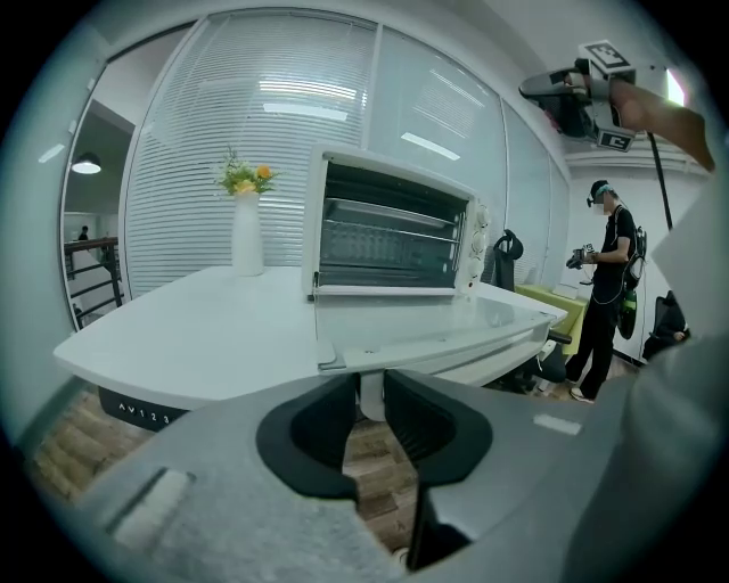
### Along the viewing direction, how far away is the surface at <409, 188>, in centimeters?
Close to 30.8 centimeters.

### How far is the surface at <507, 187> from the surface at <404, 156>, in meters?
The distance is about 0.877 meters.

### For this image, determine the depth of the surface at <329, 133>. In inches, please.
The depth is 21.7 inches.

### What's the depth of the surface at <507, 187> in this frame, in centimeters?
Approximately 91.7 centimeters.

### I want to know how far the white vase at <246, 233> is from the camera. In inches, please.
It's 16.0 inches away.

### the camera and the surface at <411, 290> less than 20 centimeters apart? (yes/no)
No.

